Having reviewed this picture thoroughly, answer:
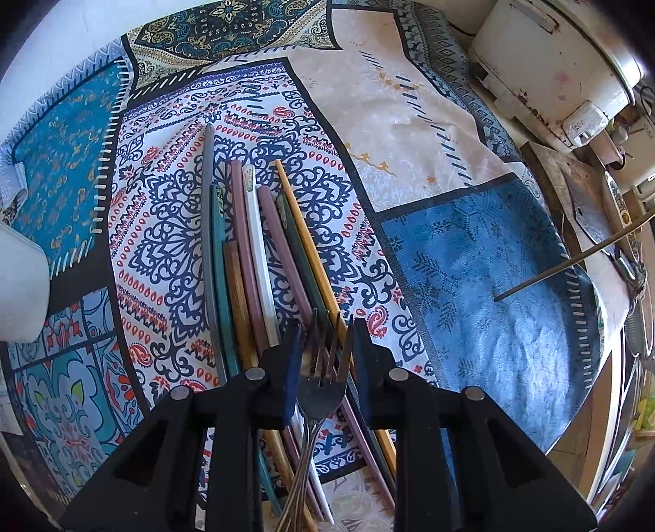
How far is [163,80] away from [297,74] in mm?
141

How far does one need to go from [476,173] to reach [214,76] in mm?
255

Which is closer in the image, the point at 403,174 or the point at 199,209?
the point at 199,209

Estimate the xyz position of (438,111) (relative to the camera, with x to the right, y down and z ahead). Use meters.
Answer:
(0.109, -0.151, 0.198)

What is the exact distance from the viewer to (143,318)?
4.42 inches

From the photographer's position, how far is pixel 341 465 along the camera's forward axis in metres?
0.109

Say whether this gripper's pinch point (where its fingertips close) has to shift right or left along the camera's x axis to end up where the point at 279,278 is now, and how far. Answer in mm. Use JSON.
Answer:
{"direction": "left", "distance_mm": 26}

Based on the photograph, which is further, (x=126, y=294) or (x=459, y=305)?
(x=459, y=305)

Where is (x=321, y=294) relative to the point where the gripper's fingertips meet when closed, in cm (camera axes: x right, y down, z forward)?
(-0.3, -1.8, 0.2)

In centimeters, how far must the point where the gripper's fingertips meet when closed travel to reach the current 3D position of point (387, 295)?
3.9

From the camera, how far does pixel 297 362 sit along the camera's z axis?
9.5cm

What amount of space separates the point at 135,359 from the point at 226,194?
0.114 meters

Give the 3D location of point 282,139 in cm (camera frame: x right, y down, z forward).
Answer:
(-3.1, -8.5, 15.6)

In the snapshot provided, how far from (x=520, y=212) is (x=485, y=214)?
51 millimetres

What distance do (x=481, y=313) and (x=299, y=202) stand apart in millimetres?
142

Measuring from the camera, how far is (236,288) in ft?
0.408

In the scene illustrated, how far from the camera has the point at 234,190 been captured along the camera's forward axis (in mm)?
139

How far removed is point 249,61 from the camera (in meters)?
0.178

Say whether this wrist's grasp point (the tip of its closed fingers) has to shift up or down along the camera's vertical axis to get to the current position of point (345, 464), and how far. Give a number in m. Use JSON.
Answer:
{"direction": "down", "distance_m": 0.079}

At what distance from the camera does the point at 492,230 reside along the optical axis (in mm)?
171

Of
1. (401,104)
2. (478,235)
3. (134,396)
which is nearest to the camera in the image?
(134,396)

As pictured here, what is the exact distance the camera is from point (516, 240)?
17.4 centimetres

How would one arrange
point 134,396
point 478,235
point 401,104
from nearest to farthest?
point 134,396, point 478,235, point 401,104

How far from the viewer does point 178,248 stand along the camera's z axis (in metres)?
0.127

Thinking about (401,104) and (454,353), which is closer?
(454,353)

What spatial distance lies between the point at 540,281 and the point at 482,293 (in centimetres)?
8.6

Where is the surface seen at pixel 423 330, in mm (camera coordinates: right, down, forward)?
(56, 40, 139)
